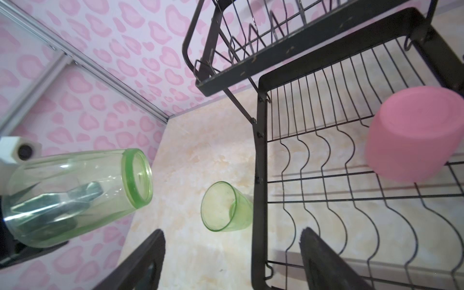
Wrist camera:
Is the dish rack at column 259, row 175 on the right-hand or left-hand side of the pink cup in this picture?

Left.

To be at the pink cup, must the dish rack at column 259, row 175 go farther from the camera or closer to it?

Closer.

